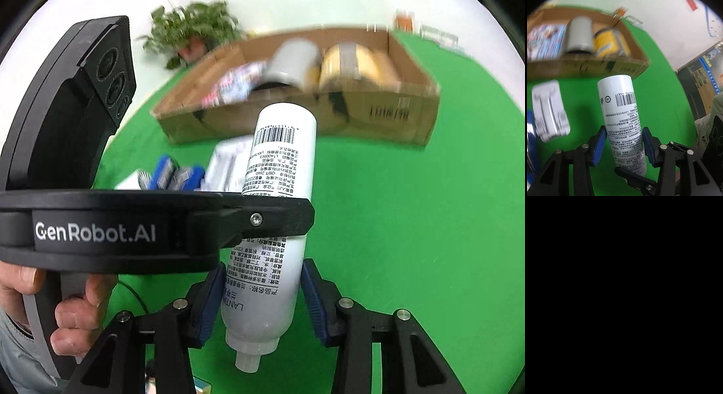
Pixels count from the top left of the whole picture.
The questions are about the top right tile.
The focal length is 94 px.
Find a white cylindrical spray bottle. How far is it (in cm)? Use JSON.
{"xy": [622, 113], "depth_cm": 10.4}
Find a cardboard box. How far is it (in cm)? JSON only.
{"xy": [587, 64], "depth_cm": 15.3}
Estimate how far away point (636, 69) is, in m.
0.223
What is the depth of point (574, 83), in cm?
18.4
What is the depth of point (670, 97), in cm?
39.6
